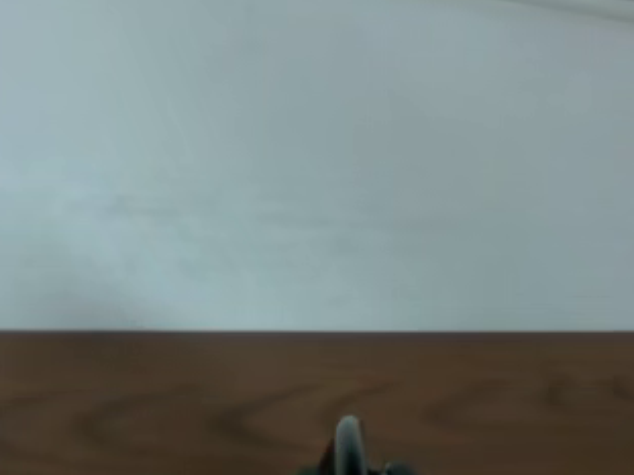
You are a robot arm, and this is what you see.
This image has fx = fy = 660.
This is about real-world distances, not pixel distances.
range point (473, 180) to point (121, 168) - 291 mm
distance from camera to point (473, 180) - 575 mm
point (94, 294) camera range - 582 mm
